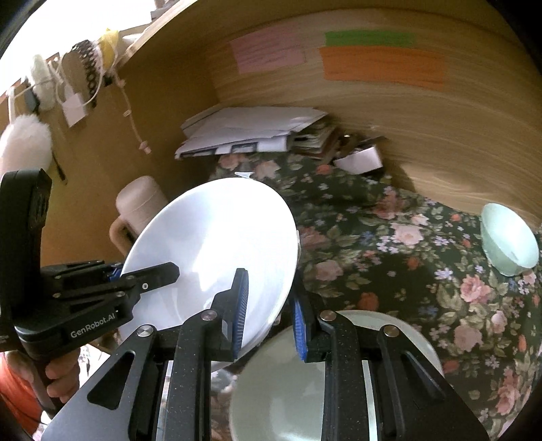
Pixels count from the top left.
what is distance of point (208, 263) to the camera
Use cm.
16.9 cm
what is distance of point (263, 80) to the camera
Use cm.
33.9 cm
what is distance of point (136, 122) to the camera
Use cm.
28.5 cm
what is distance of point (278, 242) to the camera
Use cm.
13.7 cm
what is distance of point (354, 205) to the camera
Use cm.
31.0 cm
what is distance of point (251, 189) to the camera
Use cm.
14.9 cm
